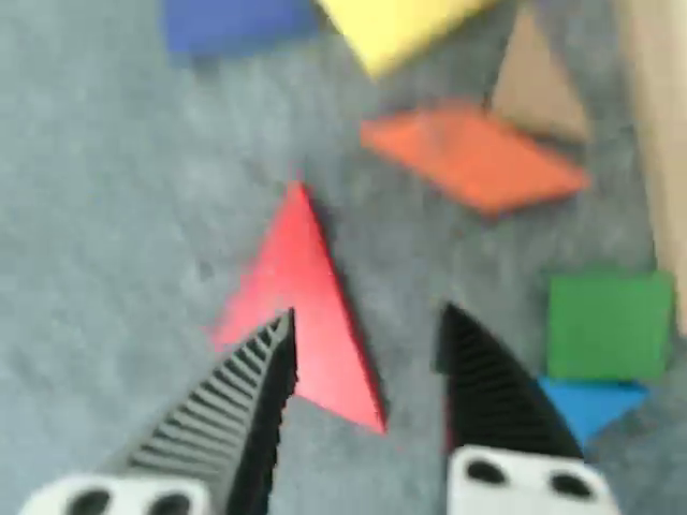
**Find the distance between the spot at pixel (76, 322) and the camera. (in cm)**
Somewhere near 17.6 cm.

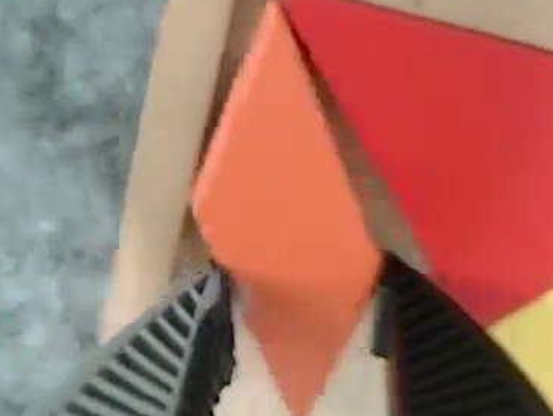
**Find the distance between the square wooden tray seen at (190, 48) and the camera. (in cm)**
Somewhere near 10.9 cm.

